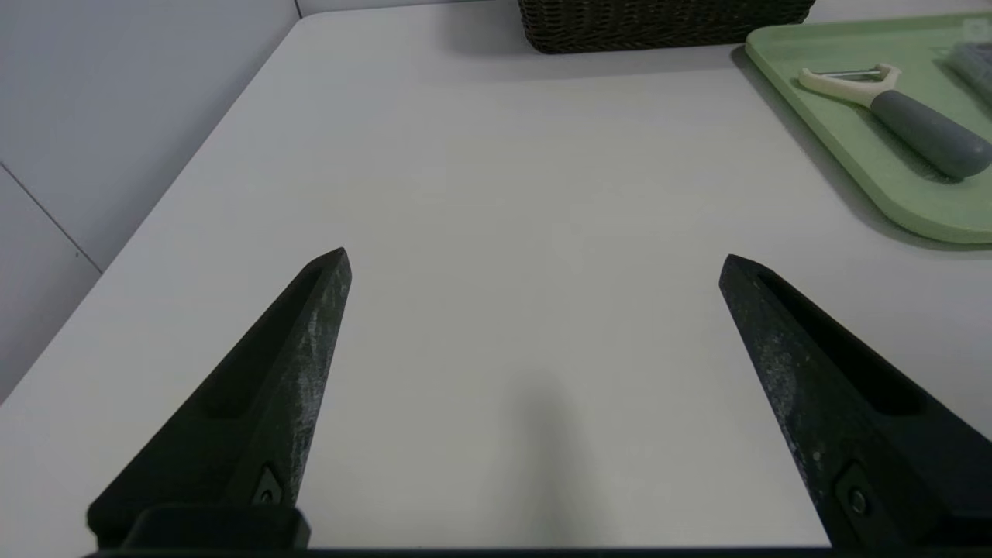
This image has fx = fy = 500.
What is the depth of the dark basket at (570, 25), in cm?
42.6
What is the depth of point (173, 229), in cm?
30.2
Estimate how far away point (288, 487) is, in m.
0.082
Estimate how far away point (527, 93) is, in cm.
39.2
